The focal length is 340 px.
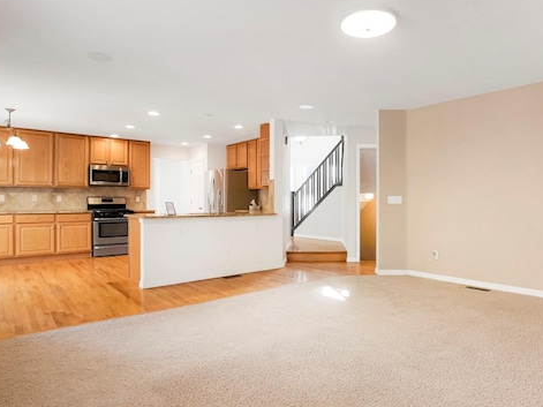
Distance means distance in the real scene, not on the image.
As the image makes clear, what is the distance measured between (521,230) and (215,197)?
5.65m

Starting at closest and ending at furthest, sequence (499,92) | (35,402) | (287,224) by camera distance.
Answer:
1. (35,402)
2. (499,92)
3. (287,224)

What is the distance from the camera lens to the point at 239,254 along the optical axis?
5.40 metres

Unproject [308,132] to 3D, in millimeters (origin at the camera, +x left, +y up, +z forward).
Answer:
(-756, 1428, 6745)

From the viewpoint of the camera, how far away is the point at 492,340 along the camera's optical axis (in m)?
2.63

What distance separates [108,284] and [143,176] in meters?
3.60

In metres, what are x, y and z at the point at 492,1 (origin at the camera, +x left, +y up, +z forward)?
(-1.51, 1.38, 2.19)

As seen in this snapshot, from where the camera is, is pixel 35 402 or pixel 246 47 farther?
pixel 246 47

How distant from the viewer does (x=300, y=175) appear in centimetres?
1079

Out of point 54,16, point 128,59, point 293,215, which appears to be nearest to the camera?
point 54,16

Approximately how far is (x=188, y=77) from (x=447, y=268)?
13.8 feet

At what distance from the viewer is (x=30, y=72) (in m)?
3.81

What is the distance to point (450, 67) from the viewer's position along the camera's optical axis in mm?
3374

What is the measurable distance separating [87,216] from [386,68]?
6.36 meters

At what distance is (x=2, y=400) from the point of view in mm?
2068

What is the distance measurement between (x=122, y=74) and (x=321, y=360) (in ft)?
11.3

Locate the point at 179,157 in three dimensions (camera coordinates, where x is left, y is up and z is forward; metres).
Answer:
(2.28, 1.16, 8.77)

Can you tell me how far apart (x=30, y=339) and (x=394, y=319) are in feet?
10.3

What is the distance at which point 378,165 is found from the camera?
5.15m

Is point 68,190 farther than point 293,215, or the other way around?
point 293,215

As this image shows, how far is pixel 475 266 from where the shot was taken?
4358 mm

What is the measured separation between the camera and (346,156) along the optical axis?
651cm

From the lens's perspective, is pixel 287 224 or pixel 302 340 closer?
pixel 302 340
